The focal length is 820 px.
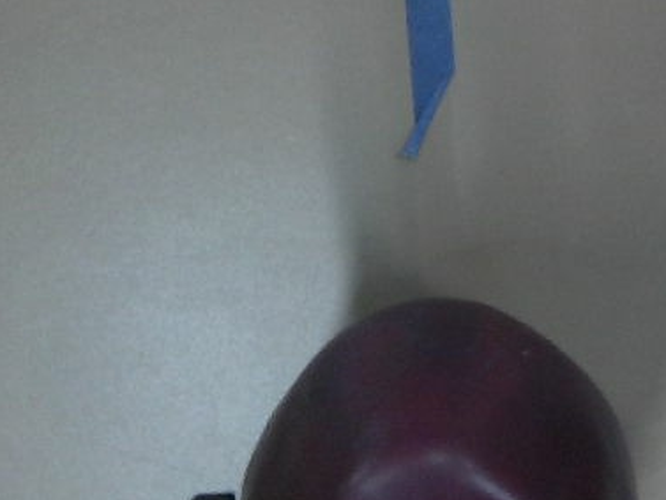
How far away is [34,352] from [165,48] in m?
0.080

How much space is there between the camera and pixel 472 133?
0.182 m

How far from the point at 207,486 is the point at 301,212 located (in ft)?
0.238

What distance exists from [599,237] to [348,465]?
8.3 centimetres

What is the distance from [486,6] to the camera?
177 millimetres

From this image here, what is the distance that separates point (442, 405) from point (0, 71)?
130 millimetres

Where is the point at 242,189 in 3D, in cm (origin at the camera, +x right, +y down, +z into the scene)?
(-2.1, -1.4, 19.3)

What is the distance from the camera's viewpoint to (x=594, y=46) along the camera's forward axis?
0.573ft

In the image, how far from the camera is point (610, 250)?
0.599ft

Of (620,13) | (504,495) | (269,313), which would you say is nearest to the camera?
(504,495)

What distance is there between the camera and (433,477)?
0.131 meters

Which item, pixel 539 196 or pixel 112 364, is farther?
pixel 112 364

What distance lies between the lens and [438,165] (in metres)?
0.185

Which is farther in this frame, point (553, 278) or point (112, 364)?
point (112, 364)

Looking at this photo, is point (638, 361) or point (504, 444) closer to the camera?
point (504, 444)

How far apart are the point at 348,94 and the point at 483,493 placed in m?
0.095

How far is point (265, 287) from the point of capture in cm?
19.7

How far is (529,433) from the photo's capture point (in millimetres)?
135

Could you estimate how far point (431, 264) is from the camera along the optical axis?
0.190 meters

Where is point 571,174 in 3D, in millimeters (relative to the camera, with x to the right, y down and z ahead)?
(54, -17, 181)

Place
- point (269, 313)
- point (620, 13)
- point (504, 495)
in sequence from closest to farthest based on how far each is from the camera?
point (504, 495)
point (620, 13)
point (269, 313)

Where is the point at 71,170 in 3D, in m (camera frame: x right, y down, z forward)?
(-0.060, -0.019, 0.198)

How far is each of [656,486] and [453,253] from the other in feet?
0.244
